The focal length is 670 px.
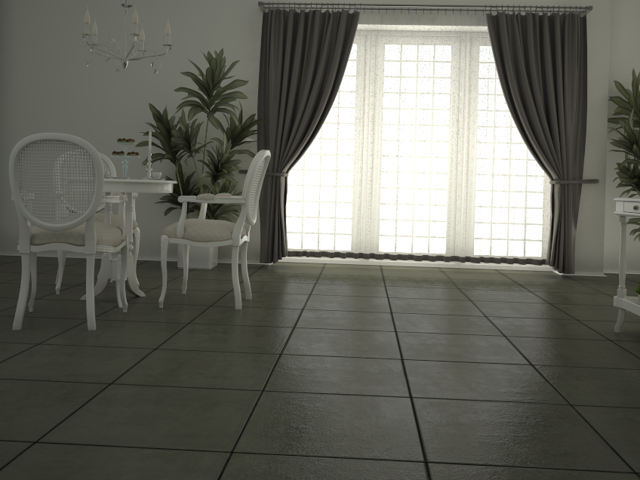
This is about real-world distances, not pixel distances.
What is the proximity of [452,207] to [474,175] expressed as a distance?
39cm

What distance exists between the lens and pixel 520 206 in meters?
6.73

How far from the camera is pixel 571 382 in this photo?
2.94m

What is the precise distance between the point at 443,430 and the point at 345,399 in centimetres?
44

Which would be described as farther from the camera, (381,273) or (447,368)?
(381,273)

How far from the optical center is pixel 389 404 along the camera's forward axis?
2580 millimetres

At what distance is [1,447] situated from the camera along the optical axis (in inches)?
81.9

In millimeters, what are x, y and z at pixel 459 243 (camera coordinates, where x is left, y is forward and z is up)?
(-1415, 6784, -31)

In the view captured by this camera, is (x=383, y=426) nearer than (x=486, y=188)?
Yes

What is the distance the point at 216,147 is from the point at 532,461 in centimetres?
483

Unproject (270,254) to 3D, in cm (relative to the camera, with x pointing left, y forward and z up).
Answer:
(49, 666, -14)

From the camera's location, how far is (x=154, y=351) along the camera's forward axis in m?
3.27

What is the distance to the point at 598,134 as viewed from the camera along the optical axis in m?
6.63

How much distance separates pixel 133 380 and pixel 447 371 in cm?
136

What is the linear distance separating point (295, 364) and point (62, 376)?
1.00m

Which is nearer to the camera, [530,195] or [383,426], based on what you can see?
[383,426]

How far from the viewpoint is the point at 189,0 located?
6788 millimetres

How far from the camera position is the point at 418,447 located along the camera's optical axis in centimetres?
216

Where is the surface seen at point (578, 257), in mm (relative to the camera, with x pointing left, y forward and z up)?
(-2610, 6740, -176)

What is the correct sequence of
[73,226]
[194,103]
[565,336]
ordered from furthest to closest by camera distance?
1. [194,103]
2. [565,336]
3. [73,226]

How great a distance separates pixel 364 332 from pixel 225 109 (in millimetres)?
3194

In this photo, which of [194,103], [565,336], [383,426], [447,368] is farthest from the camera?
[194,103]

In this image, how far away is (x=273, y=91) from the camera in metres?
6.57
